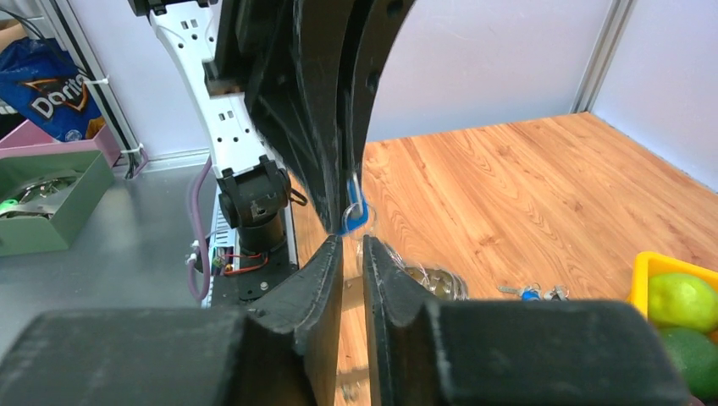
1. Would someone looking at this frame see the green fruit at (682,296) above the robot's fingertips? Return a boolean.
False
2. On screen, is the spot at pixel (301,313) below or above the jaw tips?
Below
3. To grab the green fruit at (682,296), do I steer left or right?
right
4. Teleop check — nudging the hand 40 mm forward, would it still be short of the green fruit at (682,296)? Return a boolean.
True
